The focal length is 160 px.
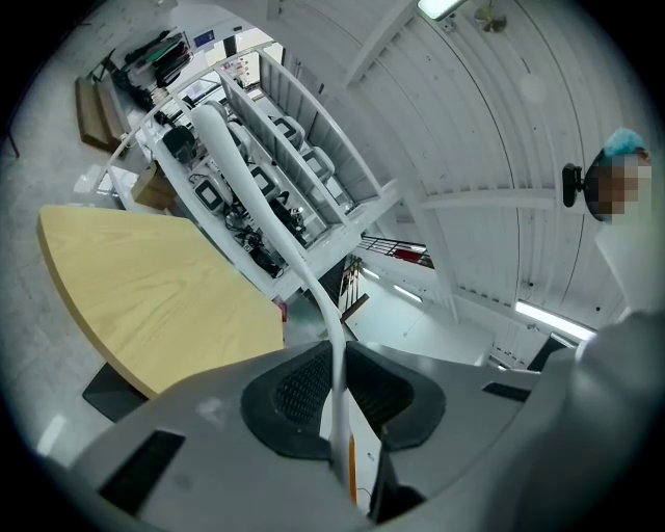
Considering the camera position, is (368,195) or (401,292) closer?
(368,195)

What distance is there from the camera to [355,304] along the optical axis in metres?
4.421

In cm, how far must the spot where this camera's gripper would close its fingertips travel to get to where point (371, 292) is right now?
605.4

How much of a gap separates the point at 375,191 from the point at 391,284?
4.803 meters

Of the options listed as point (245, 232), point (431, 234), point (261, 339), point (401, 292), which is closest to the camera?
point (261, 339)

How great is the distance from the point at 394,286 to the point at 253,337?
5285mm

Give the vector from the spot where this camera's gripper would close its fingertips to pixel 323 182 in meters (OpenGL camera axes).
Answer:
(-0.105, 0.778, -1.120)

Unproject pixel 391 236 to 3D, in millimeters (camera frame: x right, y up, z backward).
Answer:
(2394, 1344, -6427)

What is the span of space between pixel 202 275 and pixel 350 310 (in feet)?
14.066

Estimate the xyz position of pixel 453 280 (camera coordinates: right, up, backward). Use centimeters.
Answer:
(232.9, -24.2, -266.3)

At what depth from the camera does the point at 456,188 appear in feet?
5.008

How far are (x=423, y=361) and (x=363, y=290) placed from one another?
6.105m

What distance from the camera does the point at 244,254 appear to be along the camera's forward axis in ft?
3.976

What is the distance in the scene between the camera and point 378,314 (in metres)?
5.086

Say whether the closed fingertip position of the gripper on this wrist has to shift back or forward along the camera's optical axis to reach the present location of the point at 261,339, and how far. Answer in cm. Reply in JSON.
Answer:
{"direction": "forward", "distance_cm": 30.7}

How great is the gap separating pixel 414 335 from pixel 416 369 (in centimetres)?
469.4

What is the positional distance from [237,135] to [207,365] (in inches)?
56.99

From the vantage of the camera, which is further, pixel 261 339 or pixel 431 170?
pixel 431 170

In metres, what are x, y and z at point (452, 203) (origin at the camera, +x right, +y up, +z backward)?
(1.405, 0.777, -1.549)

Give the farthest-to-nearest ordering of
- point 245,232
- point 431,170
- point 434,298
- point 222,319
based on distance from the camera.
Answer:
point 434,298, point 431,170, point 245,232, point 222,319

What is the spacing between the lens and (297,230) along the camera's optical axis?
142.7 cm

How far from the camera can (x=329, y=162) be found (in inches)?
45.89

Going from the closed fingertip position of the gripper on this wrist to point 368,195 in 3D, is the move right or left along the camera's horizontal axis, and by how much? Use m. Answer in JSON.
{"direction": "right", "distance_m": 0.318}

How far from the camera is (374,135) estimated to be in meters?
1.602

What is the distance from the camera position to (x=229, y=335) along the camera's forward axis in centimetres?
31.6

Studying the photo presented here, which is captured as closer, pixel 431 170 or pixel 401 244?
pixel 431 170

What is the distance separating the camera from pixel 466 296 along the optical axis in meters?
2.512
